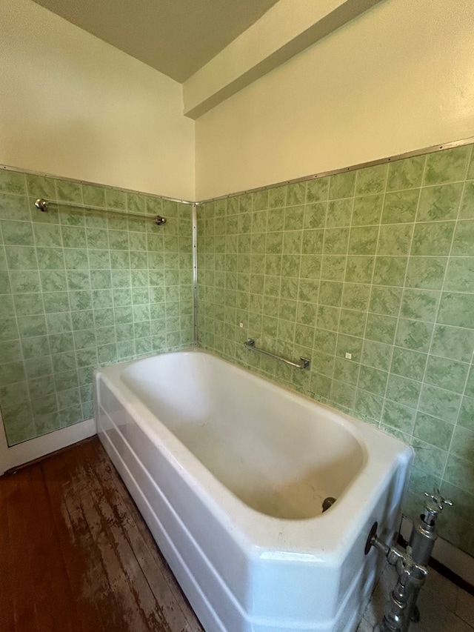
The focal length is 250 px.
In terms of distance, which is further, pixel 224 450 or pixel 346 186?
pixel 224 450

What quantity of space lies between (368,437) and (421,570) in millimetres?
449

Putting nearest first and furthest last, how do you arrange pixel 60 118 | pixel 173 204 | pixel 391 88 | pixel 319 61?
pixel 391 88, pixel 319 61, pixel 60 118, pixel 173 204

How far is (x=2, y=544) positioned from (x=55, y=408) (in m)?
0.66

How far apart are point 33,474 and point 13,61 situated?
216cm

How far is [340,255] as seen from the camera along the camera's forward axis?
1.21m

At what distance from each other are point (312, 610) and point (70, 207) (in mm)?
1998

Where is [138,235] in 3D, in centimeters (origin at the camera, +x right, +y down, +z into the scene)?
(-68, -56, 176)

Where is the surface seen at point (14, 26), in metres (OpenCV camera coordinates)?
(-1.04, -1.36, 1.19)

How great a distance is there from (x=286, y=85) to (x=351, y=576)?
2033 mm

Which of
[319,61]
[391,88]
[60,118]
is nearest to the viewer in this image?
[391,88]

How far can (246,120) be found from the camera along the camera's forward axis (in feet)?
5.01

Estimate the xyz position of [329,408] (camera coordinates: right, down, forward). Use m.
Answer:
(0.48, 0.48, 1.33)

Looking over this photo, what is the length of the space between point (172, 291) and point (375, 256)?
4.69 feet

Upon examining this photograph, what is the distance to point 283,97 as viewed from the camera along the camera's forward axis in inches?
51.9

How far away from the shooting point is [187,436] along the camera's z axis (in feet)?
5.53

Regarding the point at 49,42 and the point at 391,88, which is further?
the point at 49,42

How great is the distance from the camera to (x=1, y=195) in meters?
1.27

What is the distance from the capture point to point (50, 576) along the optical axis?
3.34 feet

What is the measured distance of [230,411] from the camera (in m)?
1.76

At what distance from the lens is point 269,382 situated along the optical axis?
1.57 meters

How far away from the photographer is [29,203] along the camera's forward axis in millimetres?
1349

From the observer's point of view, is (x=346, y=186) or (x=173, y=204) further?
(x=173, y=204)
